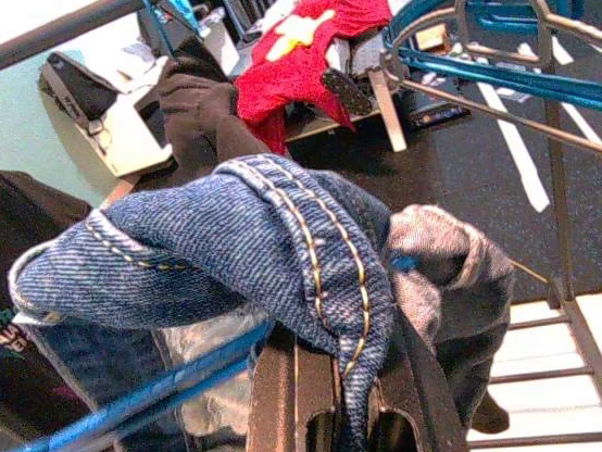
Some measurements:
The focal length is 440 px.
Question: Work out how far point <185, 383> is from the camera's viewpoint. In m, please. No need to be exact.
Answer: about 0.13 meters

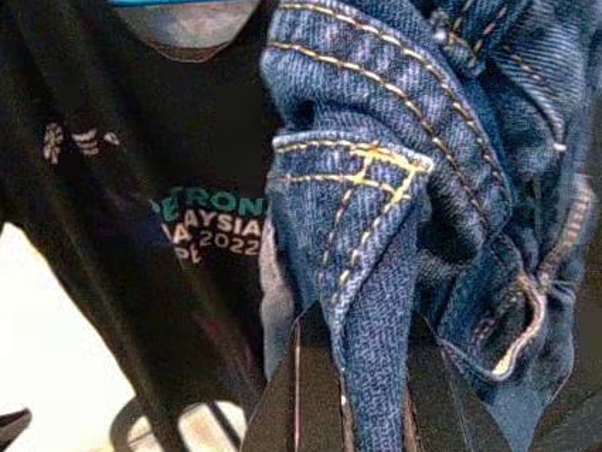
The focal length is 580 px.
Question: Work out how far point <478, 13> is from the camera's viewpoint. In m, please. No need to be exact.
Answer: about 0.10 meters

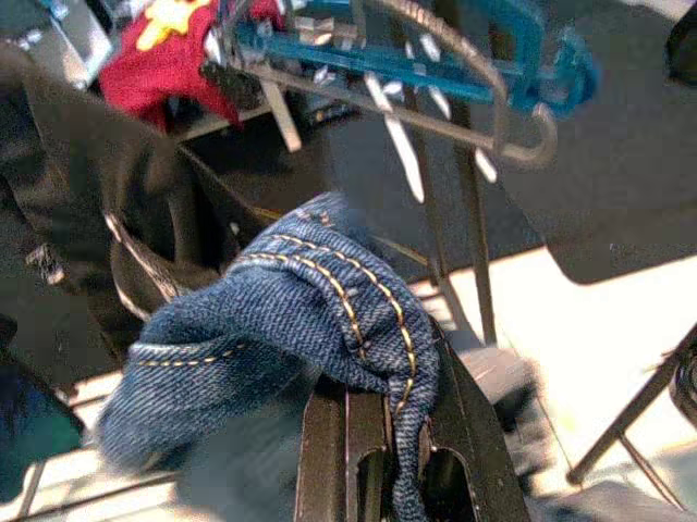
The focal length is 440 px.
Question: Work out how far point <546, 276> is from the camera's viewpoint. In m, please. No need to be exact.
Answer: about 0.96 meters

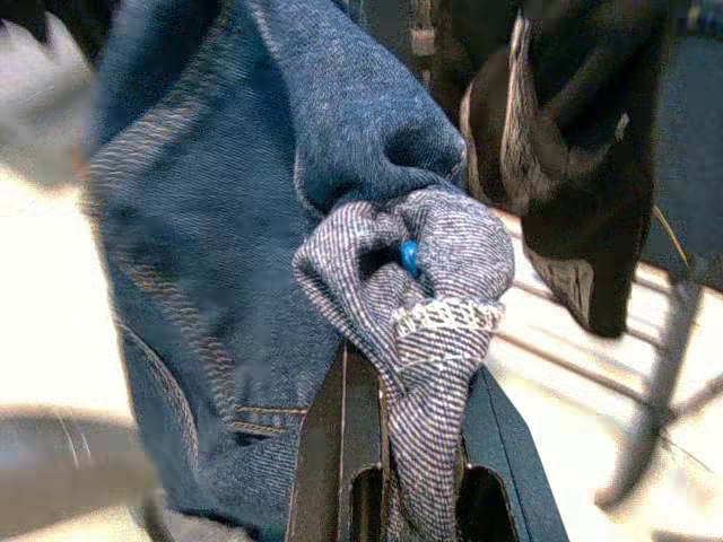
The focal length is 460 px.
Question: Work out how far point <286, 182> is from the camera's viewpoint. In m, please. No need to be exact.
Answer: about 0.12 meters

